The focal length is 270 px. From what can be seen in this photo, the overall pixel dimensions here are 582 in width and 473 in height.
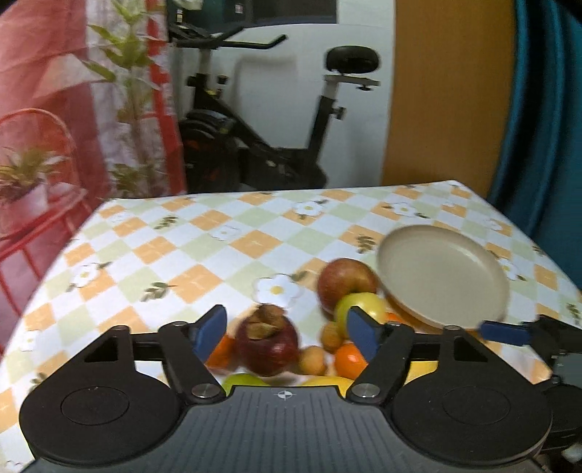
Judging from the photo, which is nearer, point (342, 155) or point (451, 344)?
point (451, 344)

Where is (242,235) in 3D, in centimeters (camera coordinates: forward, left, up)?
(41.2, 6.5, 1.5)

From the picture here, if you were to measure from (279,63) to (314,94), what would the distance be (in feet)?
0.775

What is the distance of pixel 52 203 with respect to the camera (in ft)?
1.978

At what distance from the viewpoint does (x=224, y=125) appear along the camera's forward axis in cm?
106.9

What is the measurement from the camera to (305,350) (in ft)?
0.762

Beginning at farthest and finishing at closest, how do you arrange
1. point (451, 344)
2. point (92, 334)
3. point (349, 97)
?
point (349, 97)
point (92, 334)
point (451, 344)

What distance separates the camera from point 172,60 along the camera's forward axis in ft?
3.800

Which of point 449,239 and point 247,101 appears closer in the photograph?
point 449,239

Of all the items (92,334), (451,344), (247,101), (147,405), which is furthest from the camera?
(247,101)

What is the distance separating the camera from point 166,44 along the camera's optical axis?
2.662 feet

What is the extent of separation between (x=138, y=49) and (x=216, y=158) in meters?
0.624

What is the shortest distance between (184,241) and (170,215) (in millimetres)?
102

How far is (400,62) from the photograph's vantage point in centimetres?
49.1

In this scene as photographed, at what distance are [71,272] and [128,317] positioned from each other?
0.171 metres

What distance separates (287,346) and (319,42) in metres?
1.271

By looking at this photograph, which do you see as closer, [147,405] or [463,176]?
[147,405]

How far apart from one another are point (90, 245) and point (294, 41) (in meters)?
1.192

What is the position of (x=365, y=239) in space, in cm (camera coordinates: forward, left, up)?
(40.3, -12.1, 1.0)

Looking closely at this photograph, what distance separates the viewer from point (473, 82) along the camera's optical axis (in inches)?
17.30

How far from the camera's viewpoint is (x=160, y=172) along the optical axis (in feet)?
3.401

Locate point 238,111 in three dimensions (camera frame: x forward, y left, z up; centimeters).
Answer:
(131.3, 24.7, 71.5)

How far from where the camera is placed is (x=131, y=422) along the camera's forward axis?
1.73 inches
